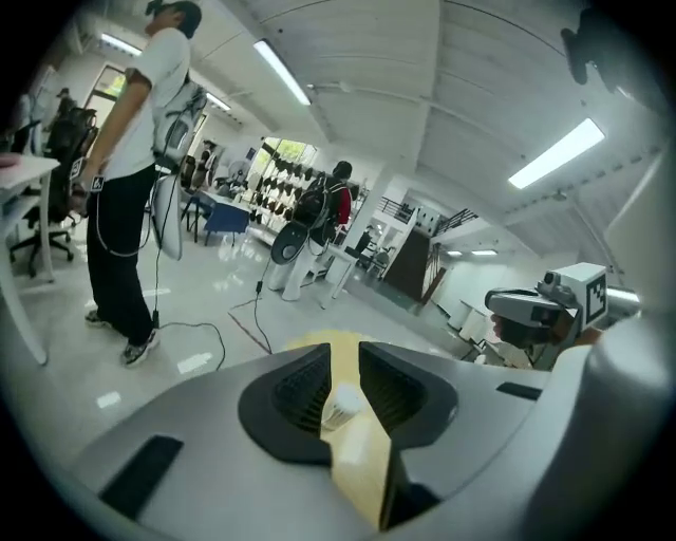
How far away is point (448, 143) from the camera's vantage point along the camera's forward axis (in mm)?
1646

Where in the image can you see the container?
[343,403]

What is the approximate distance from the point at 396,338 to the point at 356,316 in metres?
0.756

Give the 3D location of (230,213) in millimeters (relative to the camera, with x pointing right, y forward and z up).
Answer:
(-1555, 1970, 776)

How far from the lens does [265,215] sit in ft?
10.003

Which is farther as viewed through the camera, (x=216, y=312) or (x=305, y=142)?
(x=305, y=142)

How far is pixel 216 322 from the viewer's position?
3.362ft

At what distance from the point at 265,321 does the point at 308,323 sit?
477mm

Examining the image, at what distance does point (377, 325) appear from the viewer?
95.40 inches

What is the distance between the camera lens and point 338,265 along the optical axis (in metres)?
3.025

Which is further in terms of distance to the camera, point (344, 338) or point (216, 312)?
point (216, 312)

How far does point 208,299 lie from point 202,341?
46.9 centimetres

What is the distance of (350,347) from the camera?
44.9 cm

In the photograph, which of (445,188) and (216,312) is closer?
(216,312)

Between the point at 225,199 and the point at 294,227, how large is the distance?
1.603 meters

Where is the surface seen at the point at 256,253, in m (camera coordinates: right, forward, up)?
(-1.450, 2.597, 0.259)

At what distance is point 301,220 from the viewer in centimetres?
156.5

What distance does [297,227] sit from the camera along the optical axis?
155.9cm
